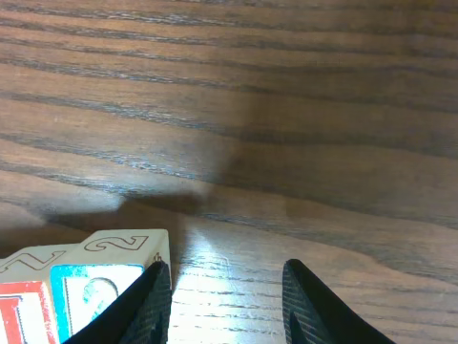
1. Determine how far the end effector tips are from the block at pixel (96, 271). Reply in plain English.
The block at pixel (96, 271) lies roughly 0.038 m from the fingertips.
2. Where is the cube at pixel (6, 297) left-right relative to the gripper fingers, and how far? Reply in plain English.
I need to move sideways to line up with the cube at pixel (6, 297), and the move is 0.066 m left.
3. In the picture from the camera on the wrist, what's the up/down difference between the cube at pixel (6, 297) and the gripper's direction line? Reply in plain English.
Viewed through the wrist-mounted camera, the cube at pixel (6, 297) is displaced vertically from the gripper's boresight by 0.003 m down.
